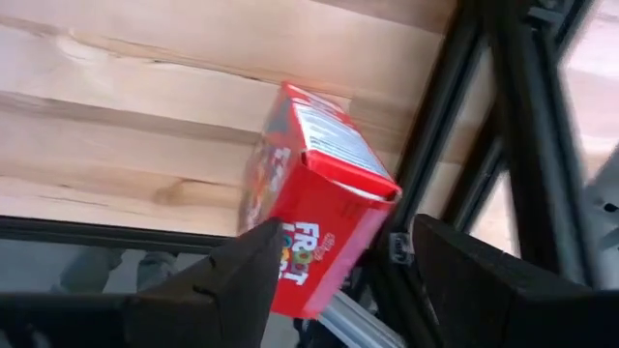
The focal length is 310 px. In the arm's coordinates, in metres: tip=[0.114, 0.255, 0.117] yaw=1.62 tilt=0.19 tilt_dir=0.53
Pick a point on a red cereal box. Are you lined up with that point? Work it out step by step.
Red cereal box: pixel (319, 202)
Going straight down, the gripper lands at: (341, 215)
Gap right in the image ≈ -0.009 m
Gap up in the image ≈ 0.006 m
Image right, in the arm's axes = (cos(yaw), sin(yaw)) = (cos(1.62), sin(1.62)) = (-0.049, 0.999)
Image up, in the arm's axes = (-sin(yaw), cos(yaw)) = (-0.999, -0.049)
Move = gap right · image right + gap up · image up = -0.009 · (-0.049, 0.999) + 0.006 · (-0.999, -0.049) = (-0.006, -0.009) m
Goal = tip + move = (0.114, 0.255) + (-0.006, -0.009) = (0.108, 0.246) m
Distance to move = √((-0.006)² + (-0.009)²) = 0.011 m
Lined up (within 0.02 m)? 0.011 < 0.02, so yes
